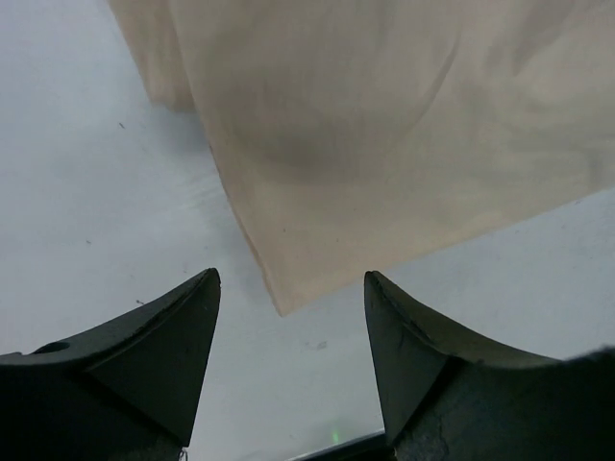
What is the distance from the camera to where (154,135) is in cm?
20.2

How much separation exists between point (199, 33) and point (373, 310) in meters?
0.154

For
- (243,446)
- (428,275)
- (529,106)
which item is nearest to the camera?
(529,106)

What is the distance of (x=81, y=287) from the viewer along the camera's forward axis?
0.785 feet

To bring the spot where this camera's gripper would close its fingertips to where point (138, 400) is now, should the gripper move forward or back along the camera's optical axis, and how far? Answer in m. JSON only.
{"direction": "back", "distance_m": 0.071}

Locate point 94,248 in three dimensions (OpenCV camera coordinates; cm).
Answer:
(-12.8, 0.8, 22.8)

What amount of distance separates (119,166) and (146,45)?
0.214ft

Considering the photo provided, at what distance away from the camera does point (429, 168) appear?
0.768 feet

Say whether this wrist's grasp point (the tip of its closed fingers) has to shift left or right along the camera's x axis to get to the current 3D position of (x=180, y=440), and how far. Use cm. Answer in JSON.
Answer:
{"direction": "left", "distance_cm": 3.0}

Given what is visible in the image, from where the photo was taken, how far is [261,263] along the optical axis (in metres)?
0.250

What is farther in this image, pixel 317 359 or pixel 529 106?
pixel 317 359

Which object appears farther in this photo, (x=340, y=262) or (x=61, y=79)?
(x=340, y=262)

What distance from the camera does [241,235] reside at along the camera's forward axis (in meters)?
0.238

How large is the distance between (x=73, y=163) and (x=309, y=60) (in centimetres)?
13.8

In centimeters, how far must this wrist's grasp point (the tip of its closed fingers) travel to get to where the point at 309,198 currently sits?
9.2

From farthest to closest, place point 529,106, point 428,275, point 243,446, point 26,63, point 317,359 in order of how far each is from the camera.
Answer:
1. point 243,446
2. point 317,359
3. point 428,275
4. point 529,106
5. point 26,63

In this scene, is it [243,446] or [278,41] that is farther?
[243,446]

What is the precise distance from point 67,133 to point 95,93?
2.7cm

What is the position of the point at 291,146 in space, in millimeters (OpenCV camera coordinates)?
(-8, -50, 216)

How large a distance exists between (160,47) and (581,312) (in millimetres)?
372

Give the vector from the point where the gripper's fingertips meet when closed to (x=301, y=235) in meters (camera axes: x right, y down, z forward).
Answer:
(0.002, -0.016, 0.095)

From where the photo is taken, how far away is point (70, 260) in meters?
0.230

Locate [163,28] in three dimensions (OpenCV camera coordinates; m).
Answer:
(-0.068, -0.099, 0.179)

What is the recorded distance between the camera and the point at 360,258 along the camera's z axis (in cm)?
25.9

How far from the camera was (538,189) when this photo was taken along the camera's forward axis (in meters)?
0.253

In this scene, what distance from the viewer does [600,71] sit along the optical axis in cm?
22.0

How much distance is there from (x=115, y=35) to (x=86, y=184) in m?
0.081
